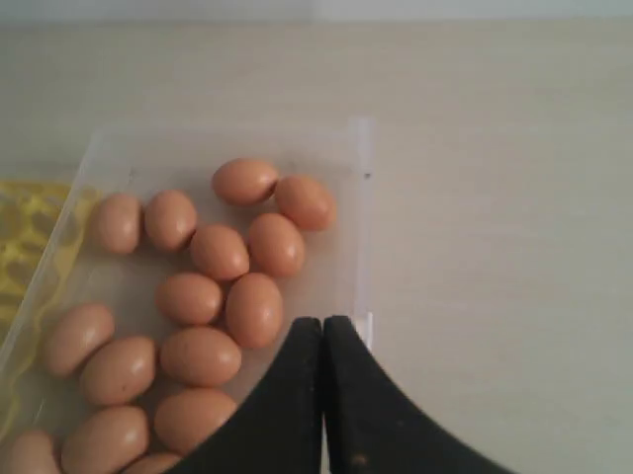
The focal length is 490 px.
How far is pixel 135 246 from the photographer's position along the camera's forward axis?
16.07 inches

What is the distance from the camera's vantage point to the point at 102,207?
40.4 centimetres

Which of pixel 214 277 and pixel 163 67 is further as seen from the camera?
pixel 163 67

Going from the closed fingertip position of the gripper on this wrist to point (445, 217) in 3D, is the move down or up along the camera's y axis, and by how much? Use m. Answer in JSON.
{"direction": "up", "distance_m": 0.034}

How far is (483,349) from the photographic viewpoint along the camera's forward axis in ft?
1.23

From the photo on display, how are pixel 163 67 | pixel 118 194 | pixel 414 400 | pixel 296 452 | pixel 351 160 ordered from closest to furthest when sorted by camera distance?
pixel 296 452 < pixel 414 400 < pixel 118 194 < pixel 351 160 < pixel 163 67

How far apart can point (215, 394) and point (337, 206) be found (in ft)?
0.64

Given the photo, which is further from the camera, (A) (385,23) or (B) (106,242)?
(A) (385,23)

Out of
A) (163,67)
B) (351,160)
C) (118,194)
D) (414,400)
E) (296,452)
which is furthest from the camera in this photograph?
(163,67)

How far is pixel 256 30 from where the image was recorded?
1.945 feet

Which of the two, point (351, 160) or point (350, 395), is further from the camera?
point (351, 160)

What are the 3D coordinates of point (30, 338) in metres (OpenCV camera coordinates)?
(-0.200, 0.084, 0.345)

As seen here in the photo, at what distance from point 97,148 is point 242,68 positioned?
192 mm

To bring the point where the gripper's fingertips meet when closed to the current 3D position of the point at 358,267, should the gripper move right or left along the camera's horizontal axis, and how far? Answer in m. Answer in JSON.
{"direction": "right", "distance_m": 0.035}

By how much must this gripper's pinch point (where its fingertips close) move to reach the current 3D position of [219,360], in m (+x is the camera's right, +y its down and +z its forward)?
(-0.066, 0.063, 0.210)

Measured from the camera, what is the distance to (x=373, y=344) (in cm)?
37.9

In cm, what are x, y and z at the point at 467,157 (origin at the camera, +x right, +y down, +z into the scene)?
(14.8, -5.9, 47.4)

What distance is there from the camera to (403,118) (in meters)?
0.51

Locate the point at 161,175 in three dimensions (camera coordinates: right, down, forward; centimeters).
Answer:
(-14.8, -4.2, 47.3)

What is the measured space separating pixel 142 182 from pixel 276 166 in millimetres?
129

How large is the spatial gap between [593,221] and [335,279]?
233 millimetres

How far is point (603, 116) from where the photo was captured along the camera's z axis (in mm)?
495

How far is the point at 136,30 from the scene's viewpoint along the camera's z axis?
23.61 inches

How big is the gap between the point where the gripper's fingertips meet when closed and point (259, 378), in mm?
265

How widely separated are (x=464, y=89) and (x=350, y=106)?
0.12 metres

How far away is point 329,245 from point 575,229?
0.21 metres

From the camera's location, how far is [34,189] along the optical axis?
1.424 ft
